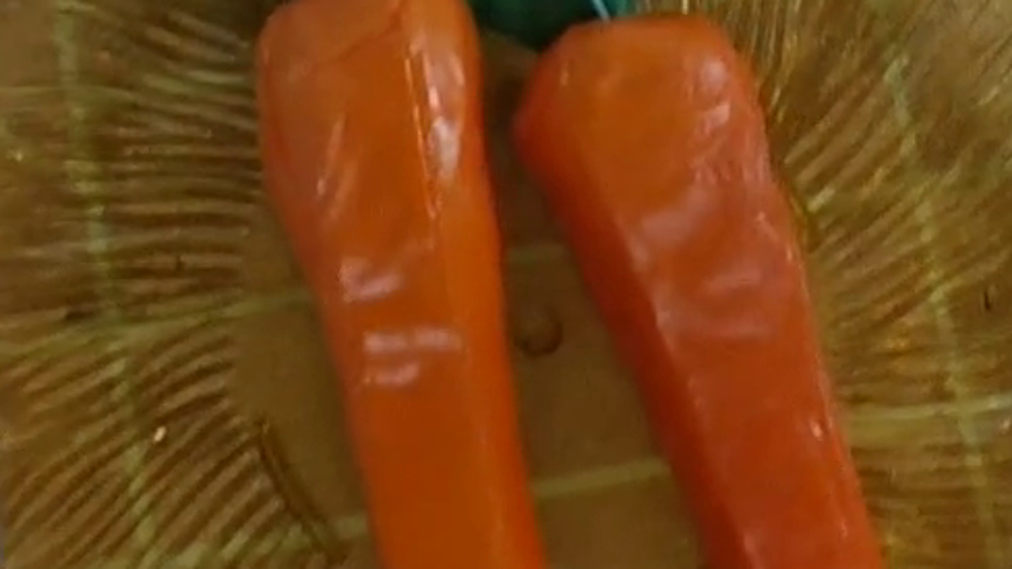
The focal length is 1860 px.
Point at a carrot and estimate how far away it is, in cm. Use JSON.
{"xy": [369, 65], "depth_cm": 27.6}
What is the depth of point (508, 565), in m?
0.283
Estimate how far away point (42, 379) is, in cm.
31.2
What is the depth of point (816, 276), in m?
0.324
